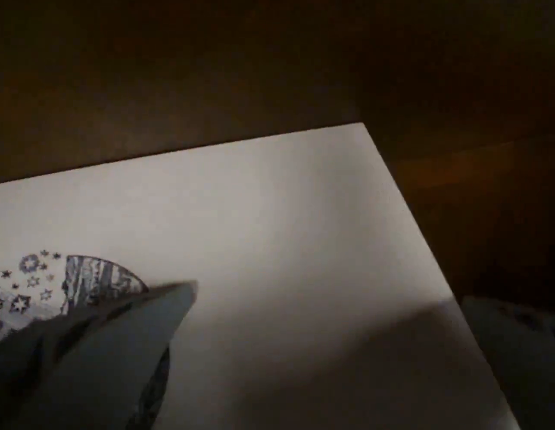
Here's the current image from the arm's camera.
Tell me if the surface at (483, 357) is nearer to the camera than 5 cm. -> No
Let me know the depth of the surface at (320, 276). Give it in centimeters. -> 12.3 cm
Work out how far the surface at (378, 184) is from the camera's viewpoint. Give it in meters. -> 0.144 m
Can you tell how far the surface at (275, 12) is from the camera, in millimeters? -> 127 mm
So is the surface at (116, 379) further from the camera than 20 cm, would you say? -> No
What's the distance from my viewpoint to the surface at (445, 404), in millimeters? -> 93 mm
